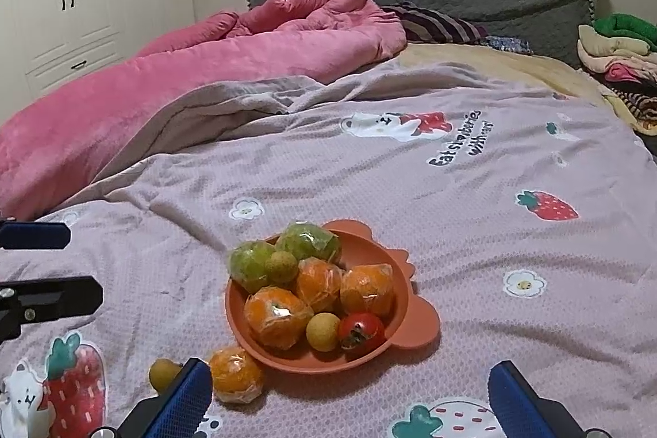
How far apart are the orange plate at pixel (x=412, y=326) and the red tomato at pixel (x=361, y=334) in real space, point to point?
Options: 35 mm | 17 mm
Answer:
35 mm
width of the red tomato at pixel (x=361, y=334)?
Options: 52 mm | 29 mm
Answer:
29 mm
